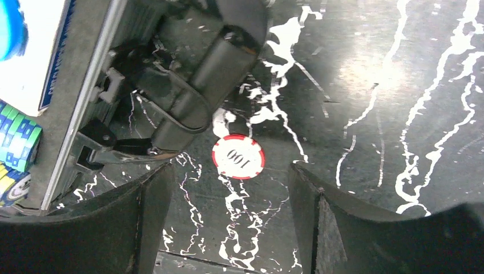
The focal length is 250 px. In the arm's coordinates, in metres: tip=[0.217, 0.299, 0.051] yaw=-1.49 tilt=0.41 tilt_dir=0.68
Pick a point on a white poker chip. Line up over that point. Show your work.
White poker chip: pixel (237, 152)
Spot straight below the gripper: (242, 139)
Gap right in the picture ≈ -0.004 m
Gap up in the picture ≈ -0.012 m
Picture right, in the arm's axes = (cos(yaw), sin(yaw)) = (cos(-1.49), sin(-1.49)) = (0.081, -0.997)
Picture up, in the arm's axes = (-sin(yaw), cos(yaw)) = (0.997, 0.081)
Move = gap right · picture right + gap up · picture up = -0.004 · (0.081, -0.997) + (-0.012) · (0.997, 0.081) = (-0.012, 0.003) m
Goal = tip + move = (0.217, 0.299) + (-0.012, 0.003) = (0.205, 0.302) m
Distance to move = √((-0.012)² + 0.003²) = 0.012 m
Lined up already (within 0.02 m)? 0.012 < 0.02, so yes
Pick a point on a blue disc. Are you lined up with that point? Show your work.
Blue disc: pixel (12, 28)
Spot straight below the gripper: (242, 139)
Gap right in the picture ≈ -0.068 m
Gap up in the picture ≈ 0.080 m
Picture right, in the arm's axes = (cos(yaw), sin(yaw)) = (cos(-1.49), sin(-1.49)) = (0.081, -0.997)
Picture up, in the arm's axes = (-sin(yaw), cos(yaw)) = (0.997, 0.081)
Move = gap right · picture right + gap up · picture up = -0.068 · (0.081, -0.997) + 0.080 · (0.997, 0.081) = (0.074, 0.074) m
Goal = tip + move = (0.217, 0.299) + (0.074, 0.074) = (0.291, 0.373) m
Distance to move = √(0.074² + 0.074²) = 0.105 m
Lined up (within 0.02 m)? 0.105 ≥ 0.02, so no
